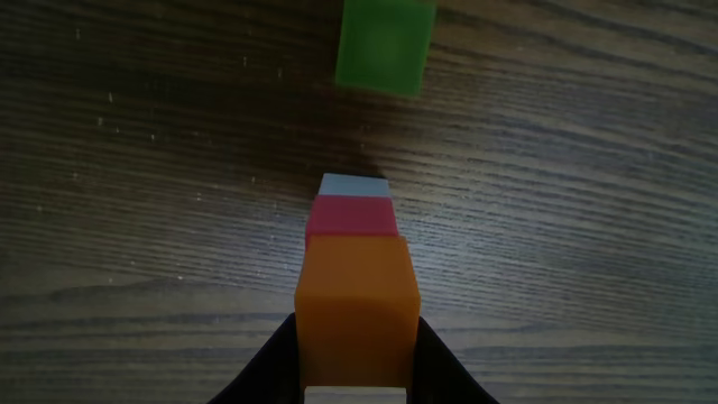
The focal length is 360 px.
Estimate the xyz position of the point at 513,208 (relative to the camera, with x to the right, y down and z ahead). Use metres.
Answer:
(0.067, 0.002, 0.150)

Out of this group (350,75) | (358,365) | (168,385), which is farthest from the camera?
(168,385)

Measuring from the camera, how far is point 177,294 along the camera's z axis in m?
0.167

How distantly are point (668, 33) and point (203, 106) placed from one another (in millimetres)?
168

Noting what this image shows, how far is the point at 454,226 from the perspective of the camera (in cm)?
15.3

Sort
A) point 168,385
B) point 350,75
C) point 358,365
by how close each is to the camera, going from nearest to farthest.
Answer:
point 358,365 → point 350,75 → point 168,385

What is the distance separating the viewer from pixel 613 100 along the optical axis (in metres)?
0.134

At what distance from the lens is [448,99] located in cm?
13.5

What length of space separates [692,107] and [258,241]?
0.177 metres

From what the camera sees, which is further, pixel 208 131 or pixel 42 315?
pixel 42 315

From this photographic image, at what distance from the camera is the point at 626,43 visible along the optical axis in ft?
0.417

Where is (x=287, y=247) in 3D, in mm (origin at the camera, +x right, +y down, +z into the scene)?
(-27, 19, 158)

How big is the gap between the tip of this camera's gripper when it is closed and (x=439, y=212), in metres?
0.073

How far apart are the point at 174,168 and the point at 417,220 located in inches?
3.99

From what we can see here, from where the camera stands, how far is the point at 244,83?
13.4 cm

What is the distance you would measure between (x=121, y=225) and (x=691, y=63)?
0.229 m

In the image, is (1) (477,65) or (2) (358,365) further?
(1) (477,65)

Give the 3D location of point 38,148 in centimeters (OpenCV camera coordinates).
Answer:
(-12.4, -2.2, 14.3)

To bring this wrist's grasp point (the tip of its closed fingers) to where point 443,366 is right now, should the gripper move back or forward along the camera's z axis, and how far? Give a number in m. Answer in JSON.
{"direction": "back", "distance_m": 0.027}

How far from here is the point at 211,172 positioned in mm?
146

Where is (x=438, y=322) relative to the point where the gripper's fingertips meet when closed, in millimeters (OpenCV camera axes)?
(41, 21, 75)

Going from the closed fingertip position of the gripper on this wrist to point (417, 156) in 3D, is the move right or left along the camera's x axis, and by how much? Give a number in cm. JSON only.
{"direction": "right", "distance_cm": 2.6}

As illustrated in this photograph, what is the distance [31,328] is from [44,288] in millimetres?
26

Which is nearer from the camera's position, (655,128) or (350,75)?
(350,75)

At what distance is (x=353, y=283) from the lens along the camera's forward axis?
8.4 cm

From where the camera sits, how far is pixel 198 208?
15.2 centimetres

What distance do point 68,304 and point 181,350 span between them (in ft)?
0.183
